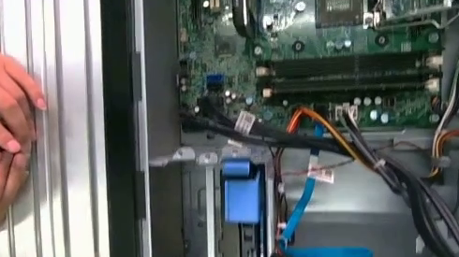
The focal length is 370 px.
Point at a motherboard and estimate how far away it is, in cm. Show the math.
Location: (319, 14)
Opposite edges: (178, 22), (444, 22)
Size in pixels = 444 − 178 = 266 px
Real size ≈ 24.4 cm
Depth = focal length × real size / size in pixels = 370 × 24.4 / 266 = 33.9 cm
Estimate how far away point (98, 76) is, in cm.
43.1
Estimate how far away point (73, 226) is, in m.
0.447
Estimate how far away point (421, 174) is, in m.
0.344
